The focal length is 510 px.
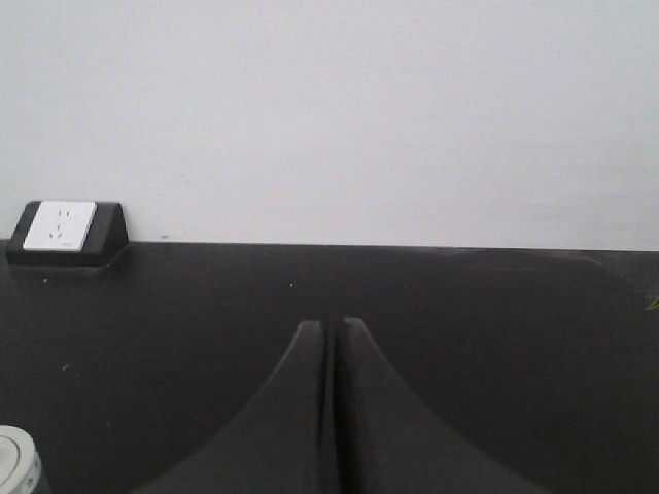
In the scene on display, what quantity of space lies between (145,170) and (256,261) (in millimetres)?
221

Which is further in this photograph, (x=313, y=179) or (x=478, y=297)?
(x=313, y=179)

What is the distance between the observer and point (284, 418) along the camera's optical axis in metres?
0.08

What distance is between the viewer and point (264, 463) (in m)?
0.07

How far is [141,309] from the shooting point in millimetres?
631

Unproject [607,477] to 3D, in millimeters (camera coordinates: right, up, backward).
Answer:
(241, -214, -445)

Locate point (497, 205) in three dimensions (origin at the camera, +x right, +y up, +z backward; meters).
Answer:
(0.255, 0.037, -0.771)

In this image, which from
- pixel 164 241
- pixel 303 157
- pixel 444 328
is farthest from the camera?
pixel 164 241

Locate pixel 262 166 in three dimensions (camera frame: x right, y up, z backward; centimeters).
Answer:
(-9.9, 9.5, -76.1)

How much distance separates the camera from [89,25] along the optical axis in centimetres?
68.3

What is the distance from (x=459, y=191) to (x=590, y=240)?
22.3 centimetres

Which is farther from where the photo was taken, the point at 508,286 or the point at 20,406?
the point at 508,286

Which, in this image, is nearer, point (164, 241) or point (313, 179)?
point (313, 179)

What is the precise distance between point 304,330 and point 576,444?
1.516 ft

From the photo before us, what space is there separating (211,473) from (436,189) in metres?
0.72

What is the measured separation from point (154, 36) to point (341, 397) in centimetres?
69.8

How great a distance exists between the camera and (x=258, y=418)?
81 mm

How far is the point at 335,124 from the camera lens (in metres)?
0.73

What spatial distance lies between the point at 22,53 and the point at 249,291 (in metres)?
0.45

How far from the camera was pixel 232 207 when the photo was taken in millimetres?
795

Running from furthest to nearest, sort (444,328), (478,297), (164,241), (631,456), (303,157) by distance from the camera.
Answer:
1. (164,241)
2. (303,157)
3. (478,297)
4. (444,328)
5. (631,456)

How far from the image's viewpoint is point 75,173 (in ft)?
2.56

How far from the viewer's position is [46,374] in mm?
526
